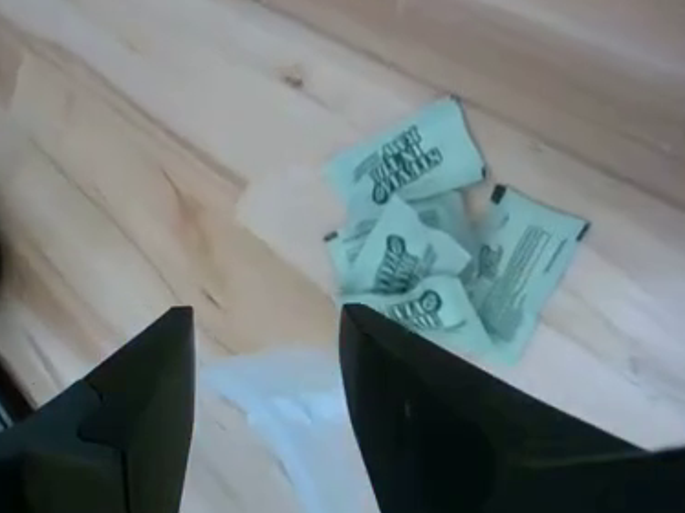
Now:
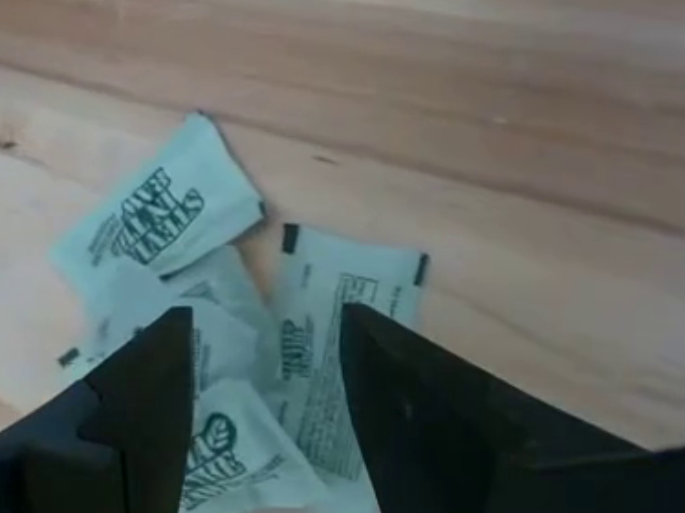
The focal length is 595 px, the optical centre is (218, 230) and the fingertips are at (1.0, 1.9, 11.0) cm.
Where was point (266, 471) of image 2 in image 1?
[455, 328]
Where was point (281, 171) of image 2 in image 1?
[502, 149]
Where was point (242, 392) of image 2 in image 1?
[451, 284]
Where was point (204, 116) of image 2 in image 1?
[453, 98]
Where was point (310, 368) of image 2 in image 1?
[495, 275]
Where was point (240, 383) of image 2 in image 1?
[452, 279]
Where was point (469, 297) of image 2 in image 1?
[610, 255]
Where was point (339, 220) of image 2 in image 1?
[535, 190]
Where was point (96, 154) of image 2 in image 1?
[366, 106]
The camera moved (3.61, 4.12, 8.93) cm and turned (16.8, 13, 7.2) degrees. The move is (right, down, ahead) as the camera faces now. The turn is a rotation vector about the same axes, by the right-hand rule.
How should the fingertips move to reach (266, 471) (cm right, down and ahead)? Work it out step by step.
In image 1: (455, 328)
Lens distortion: small
With the camera's turn undone = (455, 328) rotated by (-16.8, -13, -7.2) degrees = (344, 485)
Parallax in x = 344 - 266 = 78 px
Pixels from centre = 344 - 218 = 126 px
Depth = (focal length × move right - pixels from centre × move ahead) / parallax = (595 × 3.61 - 126 × 8.93) / 78 = (2147.95 - 1125.18) / 78 = 1022.77 / 78 = 13.1 cm
Right of the camera = (x - centre x) × depth / focal length = (266 - 218) × 13.1 / 595 = 1.1 cm
Down from the camera = (y - centre y) × depth / focal length = (471 - 230) × 13.1 / 595 = 5.3 cm
From the fingertips = (right, down, depth) - fingertips = (1.1, 5.3, 13.1) - (1.0, 1.9, 11.0) = (0.1, 3.4, 2.1) cm
Between the fingers? no
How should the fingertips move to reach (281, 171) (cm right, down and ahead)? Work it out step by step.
In image 1: (502, 149)
Lens distortion: small
With the camera's turn undone = (502, 149) rotated by (-16.8, -13, -7.2) degrees = (348, 300)
Parallax in y = 300 - 171 = 129 px
Pixels from centre = 300 - 230 = 70 px
Depth = (focal length × move down - pixels from centre × move ahead) / parallax = (595 × 4.12 - 70 × 8.93) / 129 = (2451.4 - 625.1) / 129 = 1826.3 / 129 = 14.2 cm
Right of the camera = (x - centre x) × depth / focal length = (281 - 218) × 14.2 / 595 = 1.5 cm
Down from the camera = (y - centre y) × depth / focal length = (171 - 230) × 14.2 / 595 = -1.4 cm
From the fingertips = (right, down, depth) - fingertips = (1.5, -1.4, 14.2) - (1.0, 1.9, 11.0) = (0.5, -3.3, 3.2) cm
Between the fingers? no
